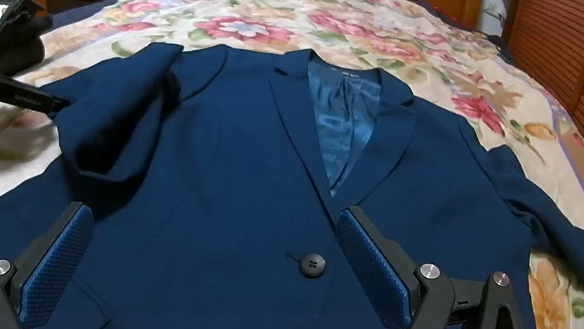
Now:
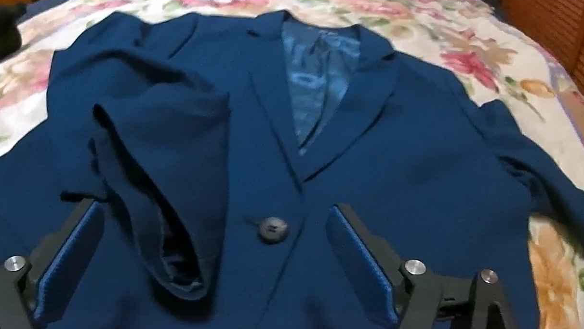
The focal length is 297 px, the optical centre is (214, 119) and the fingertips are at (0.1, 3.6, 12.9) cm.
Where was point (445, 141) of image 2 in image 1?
[458, 185]
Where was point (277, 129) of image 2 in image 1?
[309, 169]
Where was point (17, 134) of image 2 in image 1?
[43, 155]
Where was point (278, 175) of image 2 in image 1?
[313, 214]
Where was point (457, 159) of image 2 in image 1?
[468, 202]
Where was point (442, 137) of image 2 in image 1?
[455, 181]
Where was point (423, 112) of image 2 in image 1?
[438, 157]
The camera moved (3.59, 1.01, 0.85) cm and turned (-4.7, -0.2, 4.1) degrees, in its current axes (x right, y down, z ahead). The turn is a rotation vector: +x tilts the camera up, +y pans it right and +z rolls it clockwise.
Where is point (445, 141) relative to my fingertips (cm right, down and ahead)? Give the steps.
In image 1: (458, 185)
Lens distortion: too large to triangulate
Estimated depth: about 21.4 cm
Right of the camera: about 21.5 cm
Down from the camera: about 2.0 cm
From the fingertips = (right, down, depth) - fingertips = (21.5, 2.0, 21.4) - (0.1, 3.6, 12.9) = (21.4, -1.6, 8.5) cm
If I closed now, would that point be between the fingertips? no
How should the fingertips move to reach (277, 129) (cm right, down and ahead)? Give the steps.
In image 1: (309, 169)
Lens distortion: too large to triangulate
Estimated depth: about 24.7 cm
Right of the camera = (x - centre x) * depth / focal length = (277 - 214) * 24.7 / 297 = 5.2 cm
Down from the camera = (y - centre y) * depth / focal length = (129 - 119) * 24.7 / 297 = 0.8 cm
From the fingertips = (right, down, depth) - fingertips = (5.2, 0.8, 24.7) - (0.1, 3.6, 12.9) = (5.1, -2.8, 11.8) cm
If I closed now, would that point be between the fingertips? no
